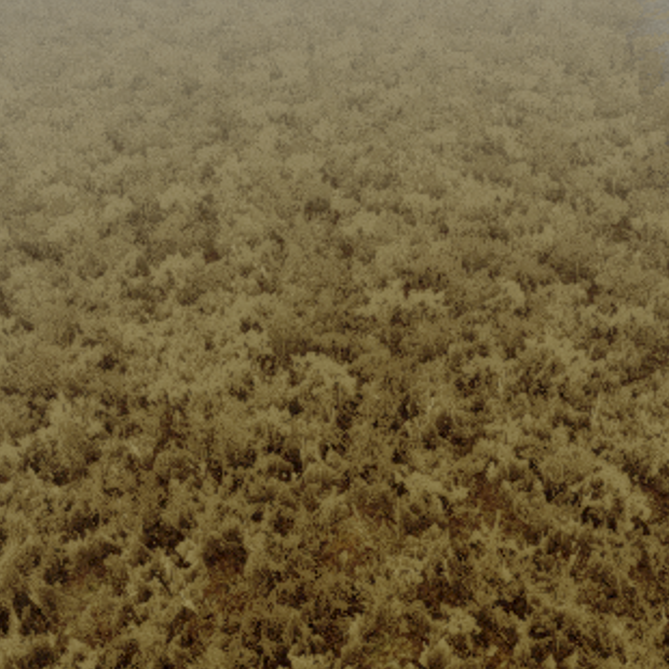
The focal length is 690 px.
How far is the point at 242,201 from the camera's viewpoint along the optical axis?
10.4 meters

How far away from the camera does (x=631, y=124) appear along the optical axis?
37.9 ft

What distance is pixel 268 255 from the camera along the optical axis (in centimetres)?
968

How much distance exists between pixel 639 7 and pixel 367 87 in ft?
24.6

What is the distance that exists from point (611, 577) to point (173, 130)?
9793mm

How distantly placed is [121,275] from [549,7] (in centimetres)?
1259

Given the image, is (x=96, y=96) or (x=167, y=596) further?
(x=96, y=96)

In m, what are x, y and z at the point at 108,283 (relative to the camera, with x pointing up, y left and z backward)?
(0.74, 2.95, -9.28)

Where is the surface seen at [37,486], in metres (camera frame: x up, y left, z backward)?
(-1.34, 2.78, -7.10)

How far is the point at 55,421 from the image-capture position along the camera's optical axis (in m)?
7.25

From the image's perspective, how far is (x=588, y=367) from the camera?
24.1 ft

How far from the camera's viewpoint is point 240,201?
34.1 feet

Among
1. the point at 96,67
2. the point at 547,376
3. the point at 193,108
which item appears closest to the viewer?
the point at 547,376

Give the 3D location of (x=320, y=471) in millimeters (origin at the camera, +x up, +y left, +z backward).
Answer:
(-1237, 117, -7063)

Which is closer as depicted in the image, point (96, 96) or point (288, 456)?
point (288, 456)

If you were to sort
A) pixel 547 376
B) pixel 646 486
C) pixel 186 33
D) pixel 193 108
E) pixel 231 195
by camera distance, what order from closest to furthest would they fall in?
pixel 646 486 < pixel 547 376 < pixel 231 195 < pixel 193 108 < pixel 186 33

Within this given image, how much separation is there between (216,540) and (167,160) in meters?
7.12

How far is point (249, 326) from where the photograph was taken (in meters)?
8.74

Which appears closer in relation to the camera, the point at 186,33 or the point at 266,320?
the point at 266,320

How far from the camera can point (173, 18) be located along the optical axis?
17103mm

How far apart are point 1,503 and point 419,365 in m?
4.38

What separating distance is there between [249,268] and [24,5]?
14334 millimetres

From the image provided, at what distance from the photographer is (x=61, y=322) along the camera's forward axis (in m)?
8.49
